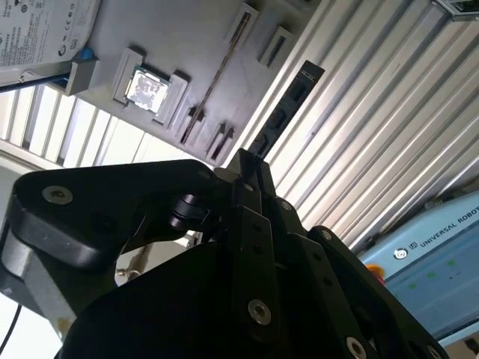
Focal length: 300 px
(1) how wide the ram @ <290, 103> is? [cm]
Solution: around 1.0 cm
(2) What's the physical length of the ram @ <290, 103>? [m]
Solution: around 0.052 m
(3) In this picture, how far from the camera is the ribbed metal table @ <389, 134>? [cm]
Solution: around 32.4 cm
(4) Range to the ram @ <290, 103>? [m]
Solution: around 0.142 m
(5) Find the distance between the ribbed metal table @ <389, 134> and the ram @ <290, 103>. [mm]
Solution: around 231 mm
